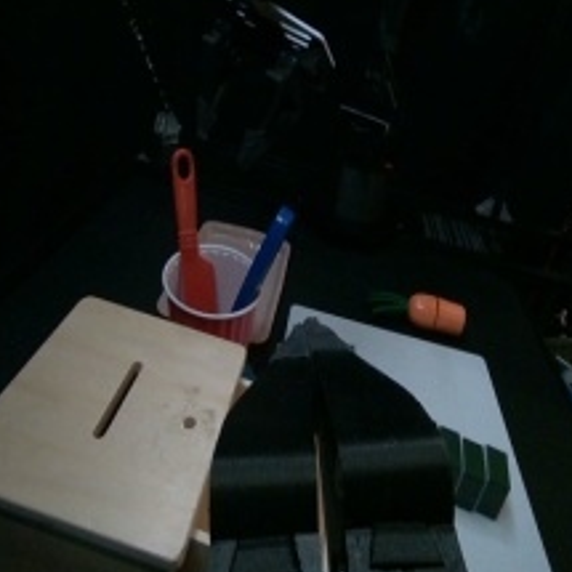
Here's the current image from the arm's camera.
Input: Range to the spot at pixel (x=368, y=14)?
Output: about 91.5 centimeters
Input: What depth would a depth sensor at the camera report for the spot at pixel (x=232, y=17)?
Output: about 38.4 centimeters
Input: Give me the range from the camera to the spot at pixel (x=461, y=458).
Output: about 37.3 centimeters
